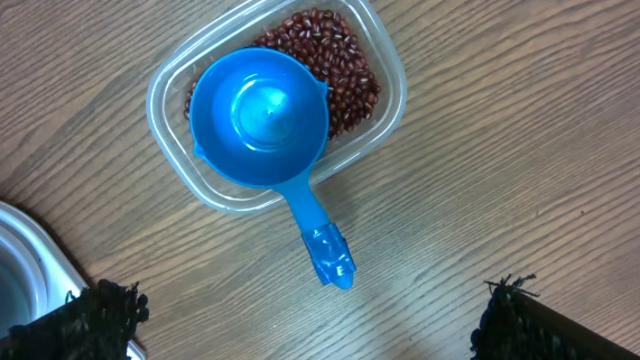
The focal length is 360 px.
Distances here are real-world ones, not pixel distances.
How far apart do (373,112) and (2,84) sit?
296mm

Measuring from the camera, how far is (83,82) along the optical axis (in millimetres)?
286

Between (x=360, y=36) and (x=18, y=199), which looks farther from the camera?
(x=18, y=199)

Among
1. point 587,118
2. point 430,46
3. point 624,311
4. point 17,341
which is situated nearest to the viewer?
point 17,341

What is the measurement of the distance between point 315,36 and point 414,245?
8.02 inches

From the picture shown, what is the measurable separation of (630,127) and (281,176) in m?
0.317

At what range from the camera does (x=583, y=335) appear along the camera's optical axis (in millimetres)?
68

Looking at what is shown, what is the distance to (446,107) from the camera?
1.016ft

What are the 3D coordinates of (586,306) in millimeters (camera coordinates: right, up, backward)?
(265, -126, -366)

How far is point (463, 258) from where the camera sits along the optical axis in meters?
0.345

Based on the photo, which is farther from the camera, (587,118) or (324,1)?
(587,118)

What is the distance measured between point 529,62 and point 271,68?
220 millimetres

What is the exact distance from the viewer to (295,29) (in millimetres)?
247

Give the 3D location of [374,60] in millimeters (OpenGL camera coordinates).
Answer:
(36, 80, -239)

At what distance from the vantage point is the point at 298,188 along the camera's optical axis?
23.7 centimetres

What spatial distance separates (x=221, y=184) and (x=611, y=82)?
1.108 feet

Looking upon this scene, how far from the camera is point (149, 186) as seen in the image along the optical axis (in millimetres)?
310

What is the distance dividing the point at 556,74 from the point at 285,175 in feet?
0.823

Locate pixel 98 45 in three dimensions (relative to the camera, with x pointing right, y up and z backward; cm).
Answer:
(-17.6, 10.7, -28.0)

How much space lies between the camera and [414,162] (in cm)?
32.0

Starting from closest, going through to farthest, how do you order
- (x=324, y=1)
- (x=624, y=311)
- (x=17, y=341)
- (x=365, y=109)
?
1. (x=17, y=341)
2. (x=324, y=1)
3. (x=365, y=109)
4. (x=624, y=311)

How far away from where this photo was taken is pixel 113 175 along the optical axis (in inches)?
12.02
